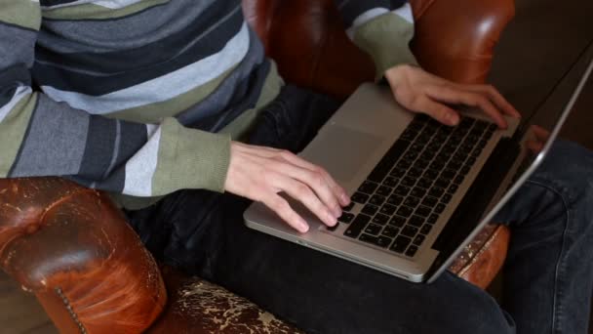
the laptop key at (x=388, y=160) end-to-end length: 0.09 meters
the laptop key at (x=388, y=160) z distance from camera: 1.63 meters
